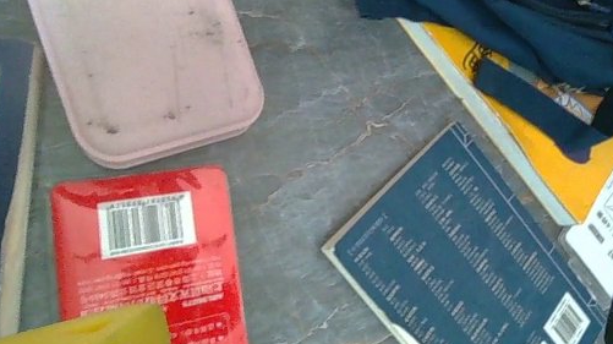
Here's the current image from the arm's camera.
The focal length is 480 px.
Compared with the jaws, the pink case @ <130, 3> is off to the left.
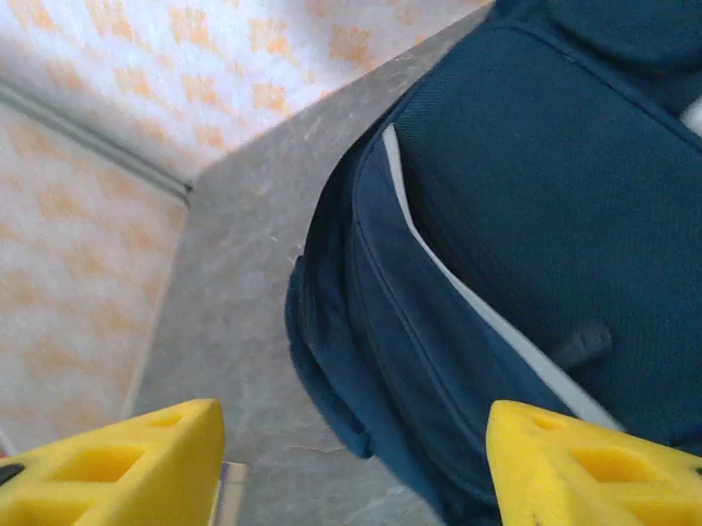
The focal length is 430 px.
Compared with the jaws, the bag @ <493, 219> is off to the right.
